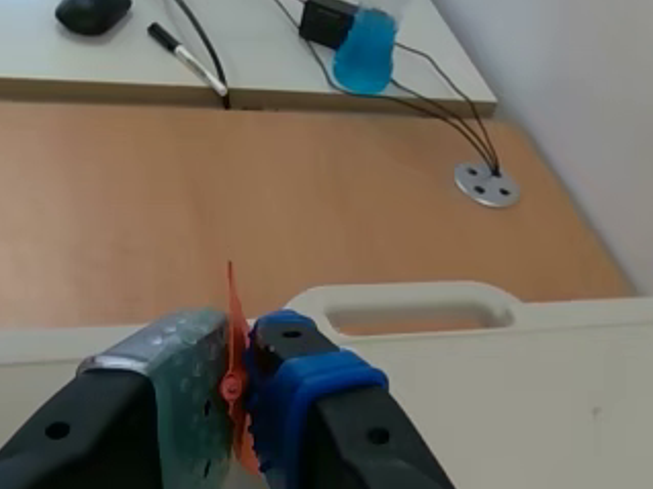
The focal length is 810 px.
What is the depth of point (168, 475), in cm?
10.9
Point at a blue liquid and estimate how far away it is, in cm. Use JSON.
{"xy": [363, 60], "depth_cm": 90.2}
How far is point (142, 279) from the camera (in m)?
0.668
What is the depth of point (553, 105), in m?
0.922
